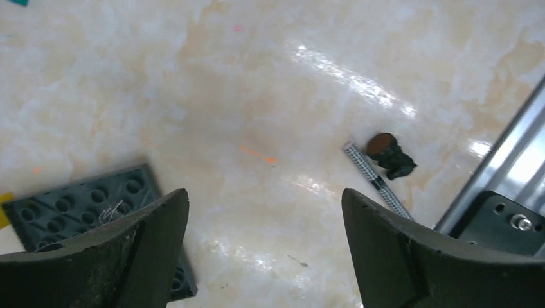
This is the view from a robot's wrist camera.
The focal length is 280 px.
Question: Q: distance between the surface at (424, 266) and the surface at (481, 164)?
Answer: 8.3 inches.

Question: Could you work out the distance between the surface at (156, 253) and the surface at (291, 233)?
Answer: 6.2 inches.

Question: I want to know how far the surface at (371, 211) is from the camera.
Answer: 4.3 inches.

